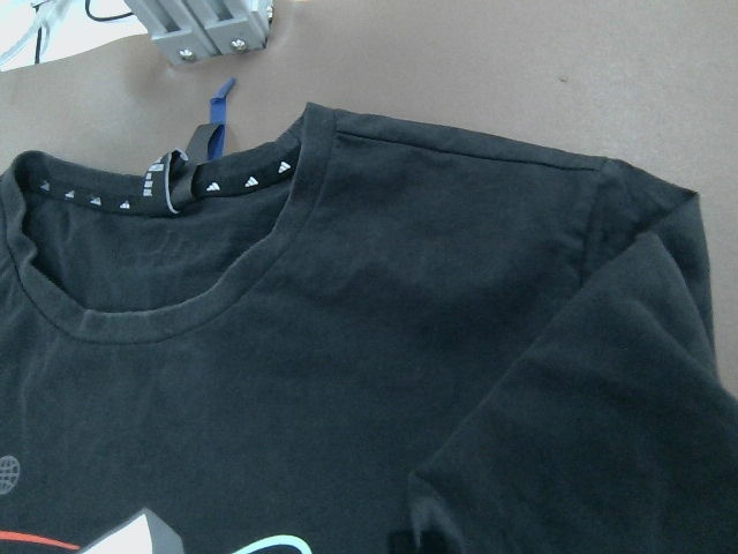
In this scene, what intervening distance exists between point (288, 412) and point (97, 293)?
12.7 cm

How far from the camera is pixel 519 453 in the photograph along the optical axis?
19.8 centimetres

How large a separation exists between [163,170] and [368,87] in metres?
0.115

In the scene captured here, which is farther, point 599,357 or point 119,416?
point 119,416

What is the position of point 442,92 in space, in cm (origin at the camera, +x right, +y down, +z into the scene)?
(3.6, -9.2, 26.9)

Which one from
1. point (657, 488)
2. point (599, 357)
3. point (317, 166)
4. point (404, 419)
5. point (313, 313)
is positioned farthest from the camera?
point (317, 166)

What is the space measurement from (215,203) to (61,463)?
0.143 metres

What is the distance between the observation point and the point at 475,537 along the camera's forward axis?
19.4 cm

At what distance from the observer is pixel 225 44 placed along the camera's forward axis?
30.3 cm

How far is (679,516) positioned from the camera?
0.544 feet

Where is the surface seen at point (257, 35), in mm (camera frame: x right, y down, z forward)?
(-63, -134, 297)

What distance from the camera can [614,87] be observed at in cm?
24.8

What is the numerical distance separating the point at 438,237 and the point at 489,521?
0.382 ft

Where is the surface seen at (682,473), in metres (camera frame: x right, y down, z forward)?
(0.100, 0.064, 0.171)

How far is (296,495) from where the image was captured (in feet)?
0.717

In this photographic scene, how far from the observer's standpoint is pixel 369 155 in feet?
0.853

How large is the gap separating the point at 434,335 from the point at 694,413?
0.317 ft

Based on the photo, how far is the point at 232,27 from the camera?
291mm

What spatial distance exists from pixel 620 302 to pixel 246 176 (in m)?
0.187

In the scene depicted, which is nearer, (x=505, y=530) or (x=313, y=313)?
(x=505, y=530)

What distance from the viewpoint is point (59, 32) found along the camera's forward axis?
525 millimetres

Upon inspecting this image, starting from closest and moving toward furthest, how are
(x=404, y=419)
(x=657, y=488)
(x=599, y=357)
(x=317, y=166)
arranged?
(x=657, y=488), (x=599, y=357), (x=404, y=419), (x=317, y=166)

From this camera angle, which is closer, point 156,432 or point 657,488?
point 657,488
